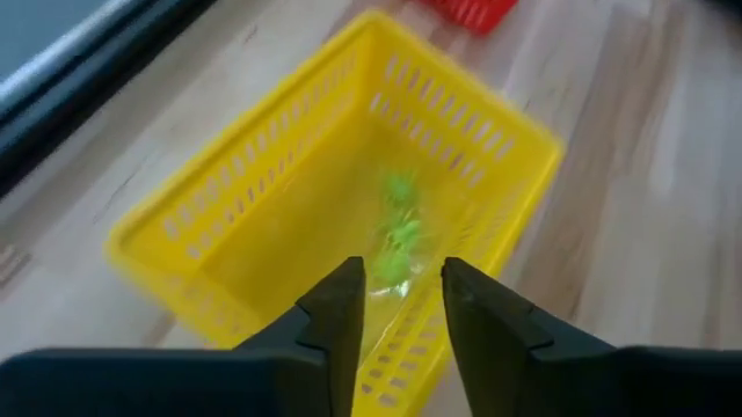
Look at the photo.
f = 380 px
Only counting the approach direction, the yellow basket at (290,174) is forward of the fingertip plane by 89 millimeters.
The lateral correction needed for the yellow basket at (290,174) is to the left.
